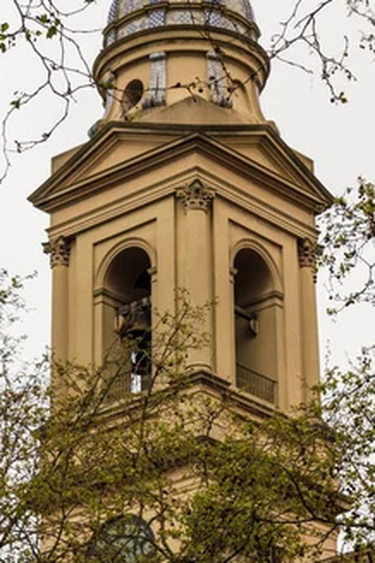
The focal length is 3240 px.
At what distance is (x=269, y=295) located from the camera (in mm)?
62393

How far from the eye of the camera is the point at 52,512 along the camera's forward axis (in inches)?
1326

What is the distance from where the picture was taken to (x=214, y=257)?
60.0 m

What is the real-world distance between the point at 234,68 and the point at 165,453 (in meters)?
29.6

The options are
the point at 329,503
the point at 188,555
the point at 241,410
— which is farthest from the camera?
the point at 241,410

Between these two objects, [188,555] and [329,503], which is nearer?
[329,503]

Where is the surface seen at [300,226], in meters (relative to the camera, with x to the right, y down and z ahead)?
(2.24, -1.09, 64.41)

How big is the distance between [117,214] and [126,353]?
1845cm

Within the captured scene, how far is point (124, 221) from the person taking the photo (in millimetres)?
62480

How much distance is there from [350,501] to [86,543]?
785 centimetres

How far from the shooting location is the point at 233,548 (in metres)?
31.1

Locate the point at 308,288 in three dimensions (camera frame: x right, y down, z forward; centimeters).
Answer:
(238, 14, 6379)

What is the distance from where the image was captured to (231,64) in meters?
62.4

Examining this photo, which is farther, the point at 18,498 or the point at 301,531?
the point at 18,498

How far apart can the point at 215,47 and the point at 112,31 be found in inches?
2003

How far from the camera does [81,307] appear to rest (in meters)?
61.9

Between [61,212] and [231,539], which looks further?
[61,212]

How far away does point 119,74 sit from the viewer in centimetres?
6598

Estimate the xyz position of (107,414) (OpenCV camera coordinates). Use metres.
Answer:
(-1.00, 1.66, 40.72)

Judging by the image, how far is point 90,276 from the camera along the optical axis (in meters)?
62.4

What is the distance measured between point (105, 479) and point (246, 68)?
95.5 ft

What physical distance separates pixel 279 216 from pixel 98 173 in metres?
3.65

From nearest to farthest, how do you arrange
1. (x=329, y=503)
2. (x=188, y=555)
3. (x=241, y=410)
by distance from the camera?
(x=329, y=503) < (x=188, y=555) < (x=241, y=410)
